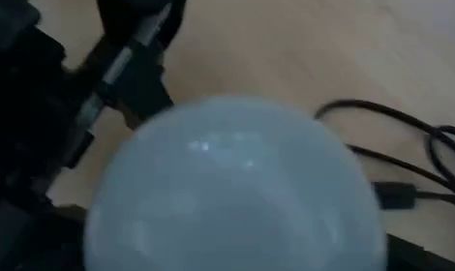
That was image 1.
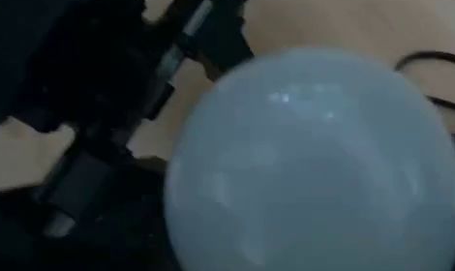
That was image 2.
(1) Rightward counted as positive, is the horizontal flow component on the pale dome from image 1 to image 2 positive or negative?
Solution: positive
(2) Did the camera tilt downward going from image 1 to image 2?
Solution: yes
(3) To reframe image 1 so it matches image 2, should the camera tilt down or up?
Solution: down
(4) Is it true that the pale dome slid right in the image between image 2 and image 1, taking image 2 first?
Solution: no
